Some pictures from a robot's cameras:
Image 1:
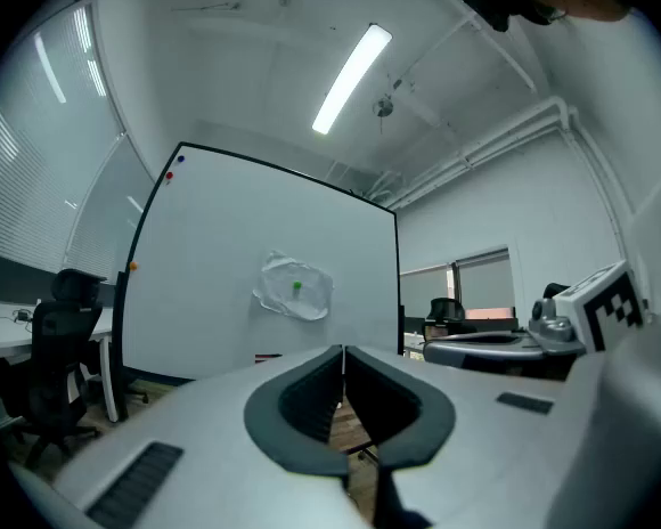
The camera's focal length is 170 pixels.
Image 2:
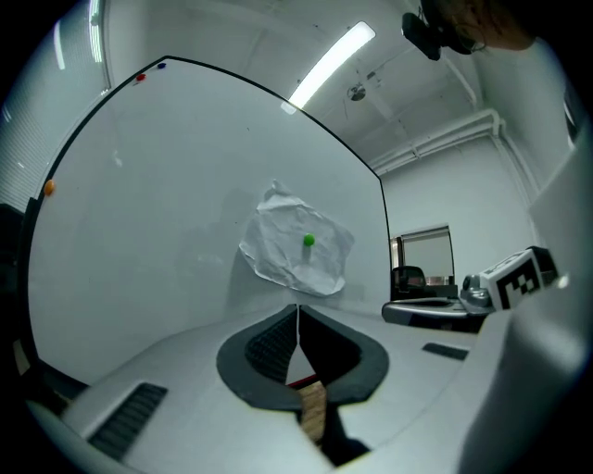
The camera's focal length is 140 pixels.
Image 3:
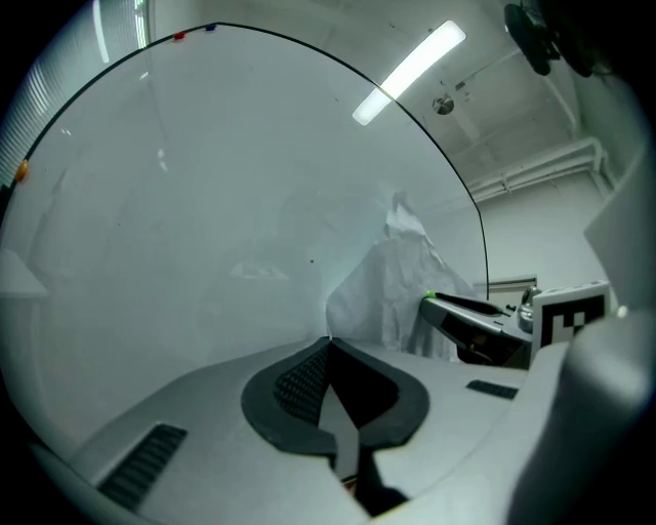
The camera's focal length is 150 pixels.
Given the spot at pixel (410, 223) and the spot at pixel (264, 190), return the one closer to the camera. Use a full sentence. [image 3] From the camera's viewpoint, the closer of the spot at pixel (410, 223) and the spot at pixel (264, 190) is the spot at pixel (264, 190).
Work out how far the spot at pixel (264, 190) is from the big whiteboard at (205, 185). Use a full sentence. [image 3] The distance from the spot at pixel (264, 190) to the big whiteboard at (205, 185) is 0.04 m.
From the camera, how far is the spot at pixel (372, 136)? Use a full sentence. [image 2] The range from the camera to the spot at pixel (372, 136) is 2.09 m.
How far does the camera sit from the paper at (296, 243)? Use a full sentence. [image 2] In camera coordinates, the paper at (296, 243) has a depth of 0.32 m.
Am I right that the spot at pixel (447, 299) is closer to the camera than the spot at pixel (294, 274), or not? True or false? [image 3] False
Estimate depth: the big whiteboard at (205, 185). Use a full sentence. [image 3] The camera depth at the big whiteboard at (205, 185) is 0.09 m.
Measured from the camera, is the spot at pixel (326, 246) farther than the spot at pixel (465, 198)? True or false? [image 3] False
